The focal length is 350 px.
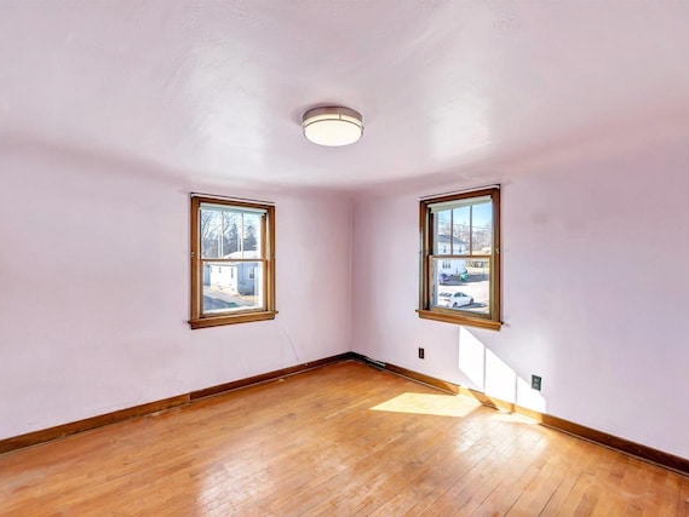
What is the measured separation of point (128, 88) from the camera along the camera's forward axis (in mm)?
1688

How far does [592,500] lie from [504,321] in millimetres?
1479

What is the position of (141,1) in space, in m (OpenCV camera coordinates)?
(-0.64, -0.81, 1.11)

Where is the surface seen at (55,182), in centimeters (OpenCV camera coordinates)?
(-232, -61, 285)

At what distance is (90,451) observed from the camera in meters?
2.67

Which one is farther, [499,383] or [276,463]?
[499,383]

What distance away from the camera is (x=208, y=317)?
369 cm

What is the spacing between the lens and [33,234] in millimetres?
2775

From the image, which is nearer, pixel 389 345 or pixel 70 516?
pixel 70 516

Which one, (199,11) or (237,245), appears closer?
(199,11)

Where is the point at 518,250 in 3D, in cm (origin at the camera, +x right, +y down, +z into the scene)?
(162, -8, 314)

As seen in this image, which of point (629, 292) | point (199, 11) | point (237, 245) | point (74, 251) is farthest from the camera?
point (237, 245)

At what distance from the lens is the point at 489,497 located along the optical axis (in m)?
2.06

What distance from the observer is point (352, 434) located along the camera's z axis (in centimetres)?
283

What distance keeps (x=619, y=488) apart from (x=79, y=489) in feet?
11.1

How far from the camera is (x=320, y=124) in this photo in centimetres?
190

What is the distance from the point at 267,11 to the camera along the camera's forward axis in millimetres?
1154

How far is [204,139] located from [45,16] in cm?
122

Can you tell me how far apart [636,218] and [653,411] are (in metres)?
1.38

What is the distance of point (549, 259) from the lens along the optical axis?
2.93 meters

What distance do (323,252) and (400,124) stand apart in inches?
107

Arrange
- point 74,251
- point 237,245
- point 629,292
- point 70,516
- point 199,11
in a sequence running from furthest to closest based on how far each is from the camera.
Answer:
point 237,245
point 74,251
point 629,292
point 70,516
point 199,11

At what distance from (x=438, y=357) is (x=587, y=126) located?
261cm
